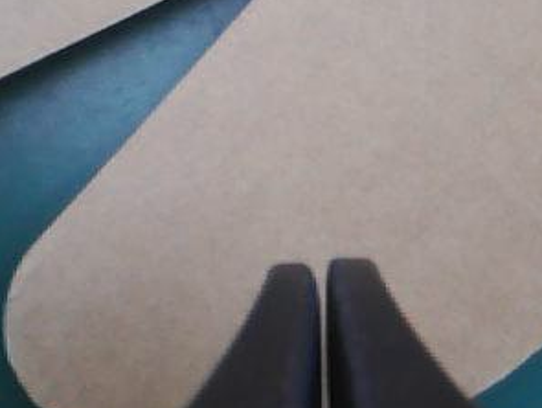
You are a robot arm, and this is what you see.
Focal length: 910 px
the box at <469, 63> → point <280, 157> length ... 5cm.
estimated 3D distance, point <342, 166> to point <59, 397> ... 7cm.
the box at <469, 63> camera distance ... 20cm.
